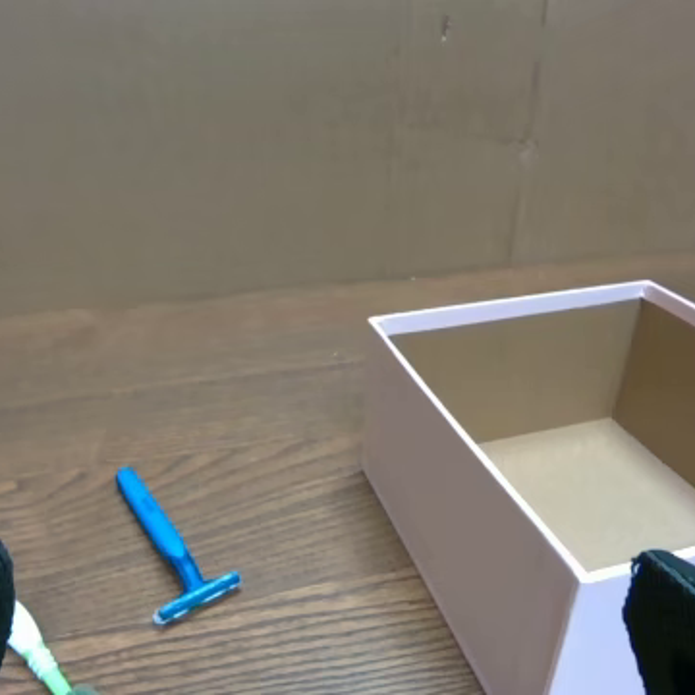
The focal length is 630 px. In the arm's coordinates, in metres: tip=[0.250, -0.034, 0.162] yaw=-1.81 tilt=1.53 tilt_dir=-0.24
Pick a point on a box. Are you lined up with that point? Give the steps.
Box: pixel (599, 431)
Spot straight below the gripper: below the image
Error right in the image ≈ 0.185 m
Error up in the image ≈ 0.276 m
Image right, in the arm's axes = (cos(yaw), sin(yaw)) = (cos(-1.81), sin(-1.81)) = (-0.237, -0.972)
Image up, in the arm's axes = (-sin(yaw), cos(yaw)) = (0.972, -0.237)
Move = error right × image right + error up × image up = 0.185 × (-0.237, -0.972) + 0.276 × (0.972, -0.237) = (0.224, -0.245) m
Target = tip + move = (0.250, -0.034) + (0.224, -0.245) = (0.474, -0.279) m
Length of the move = √(0.224² + (-0.245)²) = 0.332 m
Lined up (within 0.02 m)? 0.332 ≥ 0.02, so no
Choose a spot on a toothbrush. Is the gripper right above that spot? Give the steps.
Toothbrush: pixel (27, 645)
Spot straight below the gripper: below the image
Error right in the image ≈ -0.125 m
Error up in the image ≈ 0.106 m
Image right, in the arm's axes = (cos(yaw), sin(yaw)) = (cos(-1.81), sin(-1.81)) = (-0.237, -0.972)
Image up, in the arm's axes = (-sin(yaw), cos(yaw)) = (0.972, -0.237)
Move = error right × image right + error up × image up = -0.125 × (-0.237, -0.972) + 0.106 × (0.972, -0.237) = (0.133, 0.096) m
Target = tip + move = (0.250, -0.034) + (0.133, 0.096) = (0.383, 0.062) m
Length of the move = √(0.133² + 0.096²) = 0.164 m
Lined up (within 0.02 m)? 0.164 ≥ 0.02, so no
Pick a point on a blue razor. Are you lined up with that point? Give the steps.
Blue razor: pixel (203, 591)
Spot straight below the gripper: below the image
Error right in the image ≈ -0.055 m
Error up in the image ≈ 0.136 m
Image right, in the arm's axes = (cos(yaw), sin(yaw)) = (cos(-1.81), sin(-1.81)) = (-0.237, -0.972)
Image up, in the arm's axes = (-sin(yaw), cos(yaw)) = (0.972, -0.237)
Move = error right × image right + error up × image up = -0.055 × (-0.237, -0.972) + 0.136 × (0.972, -0.237) = (0.145, 0.021) m
Target = tip + move = (0.250, -0.034) + (0.145, 0.021) = (0.395, -0.013) m
Length of the move = √(0.145² + 0.021²) = 0.147 m
Lined up (within 0.02 m)? 0.147 ≥ 0.02, so no
